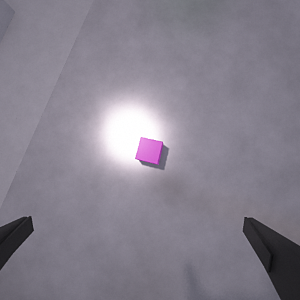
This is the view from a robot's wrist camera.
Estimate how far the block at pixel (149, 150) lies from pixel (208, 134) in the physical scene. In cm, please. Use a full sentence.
Between pixel (208, 134) and the block at pixel (149, 150), the distance is 13.4 cm.
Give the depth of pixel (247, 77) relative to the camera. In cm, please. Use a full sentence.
The photo places pixel (247, 77) at a depth of 43.6 cm.
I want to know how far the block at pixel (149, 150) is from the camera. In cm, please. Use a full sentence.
The distance between the camera and the block at pixel (149, 150) comes out to 39.6 cm.
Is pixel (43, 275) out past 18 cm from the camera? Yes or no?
Yes
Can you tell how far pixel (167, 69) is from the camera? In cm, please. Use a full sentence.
From the lens, pixel (167, 69) is about 45.4 cm away.
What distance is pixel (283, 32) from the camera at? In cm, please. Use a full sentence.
The camera depth at pixel (283, 32) is 43.7 cm.
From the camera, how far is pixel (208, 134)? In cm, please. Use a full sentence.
From the look of it, pixel (208, 134) is 43.2 cm from the camera.
